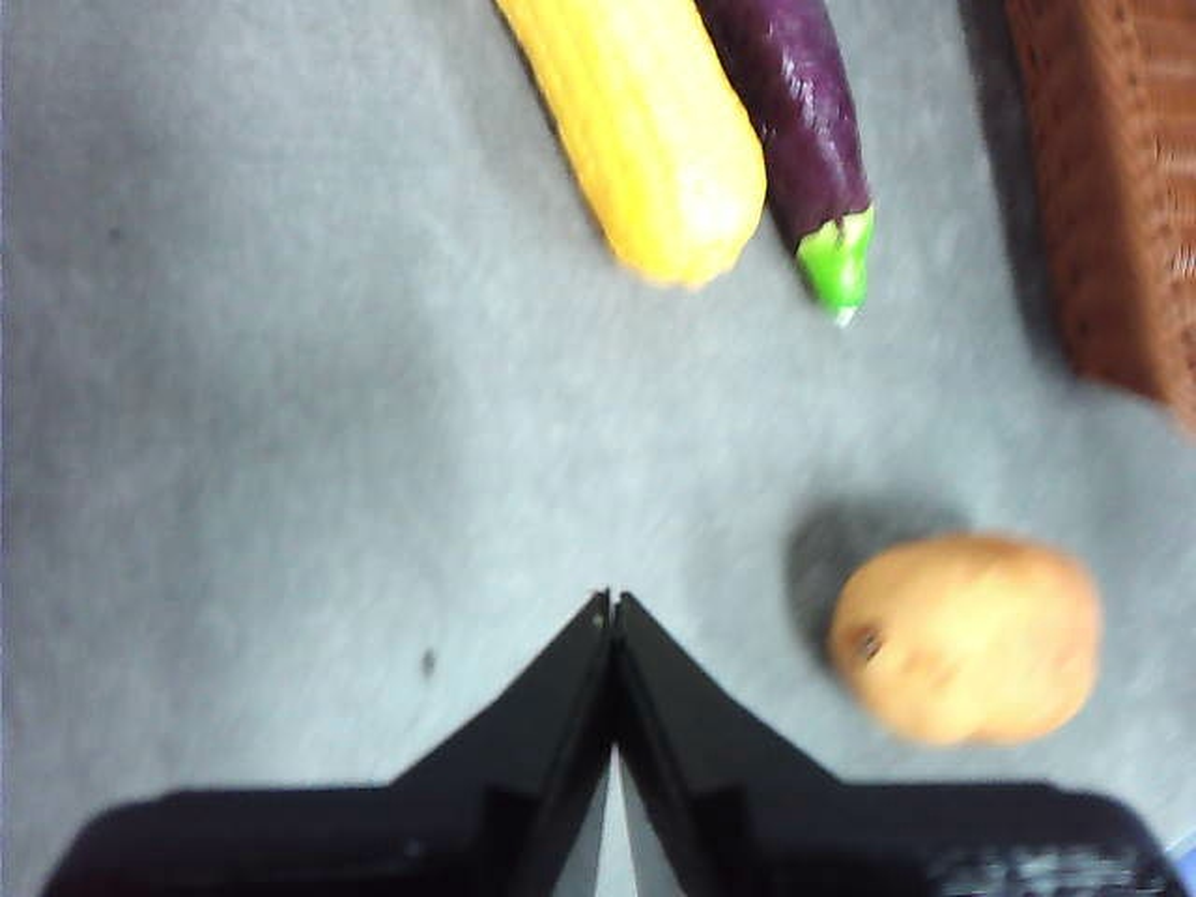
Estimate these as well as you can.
**Question:** If the image is revealed gradually from the bottom up, which of the eggplant or the potato appears first? Answer in JSON.
**Answer:** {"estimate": "the potato"}

**Question:** If the photo is cropped starting at the lower edge, would the corn be removed before the potato? Answer in JSON.
**Answer:** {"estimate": "no"}

**Question:** If the photo is rotated 180 degrees, on which side of the potato does the corn appear, left or right? Answer in JSON.
**Answer:** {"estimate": "right"}

**Question:** If the potato and the corn were packed in a box in reverse order from how the photo shows them, which side would the potato be on, left or right? Answer in JSON.
**Answer:** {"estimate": "left"}

